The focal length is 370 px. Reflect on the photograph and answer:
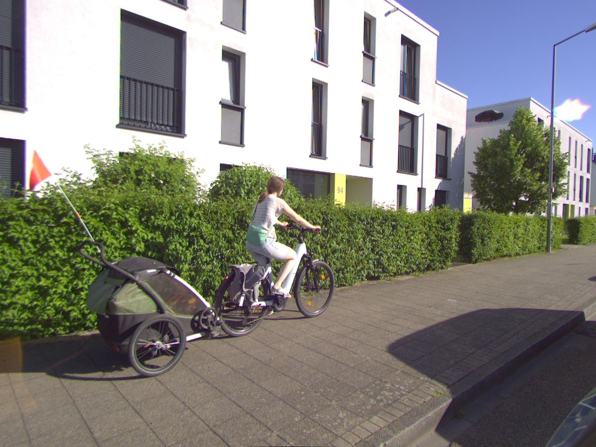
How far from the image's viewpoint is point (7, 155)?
6552 millimetres

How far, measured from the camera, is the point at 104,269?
3234mm

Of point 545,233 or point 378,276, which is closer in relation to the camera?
point 378,276

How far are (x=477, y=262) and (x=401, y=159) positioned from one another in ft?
17.0

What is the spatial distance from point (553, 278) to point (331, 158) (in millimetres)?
6642

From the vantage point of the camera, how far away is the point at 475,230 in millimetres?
10955

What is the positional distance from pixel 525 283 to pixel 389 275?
2.73m

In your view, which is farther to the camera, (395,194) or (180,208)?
(395,194)

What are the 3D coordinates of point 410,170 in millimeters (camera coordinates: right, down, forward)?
(4676, -2140, 15364)

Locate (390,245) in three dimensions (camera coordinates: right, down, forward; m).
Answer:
(1.97, 0.44, 7.87)

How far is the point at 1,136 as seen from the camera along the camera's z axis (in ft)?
20.9

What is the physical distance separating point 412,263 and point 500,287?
1860 millimetres

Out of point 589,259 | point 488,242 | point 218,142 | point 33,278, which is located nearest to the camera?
point 33,278

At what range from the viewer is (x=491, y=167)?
16851 mm

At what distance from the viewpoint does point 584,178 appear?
3515 cm

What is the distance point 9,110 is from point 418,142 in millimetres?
13532

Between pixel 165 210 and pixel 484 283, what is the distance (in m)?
6.34

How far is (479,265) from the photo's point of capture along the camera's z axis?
10056 mm

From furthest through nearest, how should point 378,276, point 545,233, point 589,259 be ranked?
point 545,233 → point 589,259 → point 378,276

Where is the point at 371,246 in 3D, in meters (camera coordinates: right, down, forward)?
(1.54, 0.46, 7.71)

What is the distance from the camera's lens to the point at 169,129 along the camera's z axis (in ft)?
27.9

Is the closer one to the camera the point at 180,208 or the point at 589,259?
the point at 180,208

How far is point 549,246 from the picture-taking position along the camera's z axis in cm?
1673
